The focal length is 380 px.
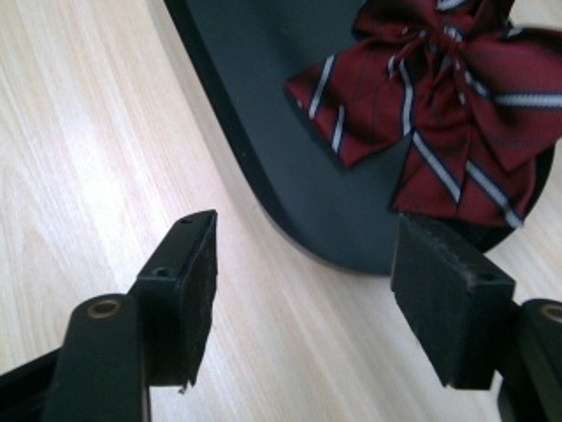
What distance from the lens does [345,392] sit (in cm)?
19.1

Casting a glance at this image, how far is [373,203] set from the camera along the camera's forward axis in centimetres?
20.7

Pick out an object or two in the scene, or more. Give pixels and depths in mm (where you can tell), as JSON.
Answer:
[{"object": "dark red striped bow tie", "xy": [459, 106]}, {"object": "black oval tray", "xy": [266, 132], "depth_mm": 219}]

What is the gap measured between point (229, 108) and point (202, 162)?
36mm

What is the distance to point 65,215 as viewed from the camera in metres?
0.21

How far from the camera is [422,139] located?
0.679 ft

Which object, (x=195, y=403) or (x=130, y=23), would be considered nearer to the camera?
(x=195, y=403)

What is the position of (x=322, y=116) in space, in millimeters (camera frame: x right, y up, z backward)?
(23, 52, -211)

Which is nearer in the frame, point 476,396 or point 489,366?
point 489,366

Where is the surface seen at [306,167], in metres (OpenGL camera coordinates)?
(0.014, 0.024, -0.213)

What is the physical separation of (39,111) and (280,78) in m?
0.15

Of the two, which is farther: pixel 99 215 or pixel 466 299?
pixel 99 215

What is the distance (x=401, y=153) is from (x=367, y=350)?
0.11 meters

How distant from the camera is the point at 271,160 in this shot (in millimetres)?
215

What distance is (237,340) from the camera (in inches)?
7.79

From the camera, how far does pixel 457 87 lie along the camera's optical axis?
0.18 m

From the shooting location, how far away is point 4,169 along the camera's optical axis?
22.2 cm

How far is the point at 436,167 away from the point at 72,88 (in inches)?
8.63
